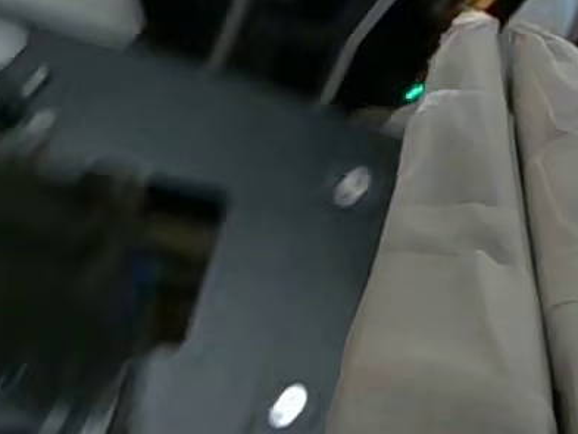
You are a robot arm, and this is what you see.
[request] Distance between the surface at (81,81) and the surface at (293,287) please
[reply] 11.8 cm
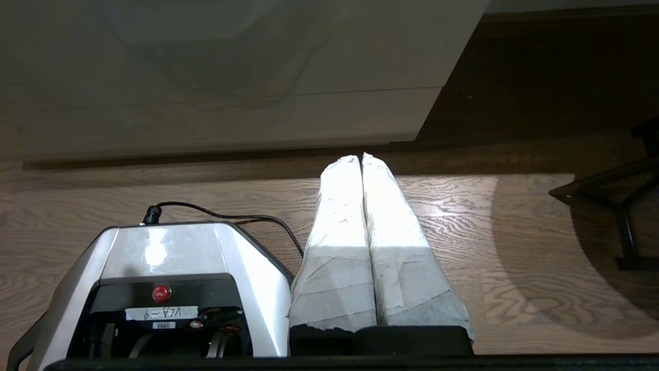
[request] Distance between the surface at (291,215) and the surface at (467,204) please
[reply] 45.0 cm
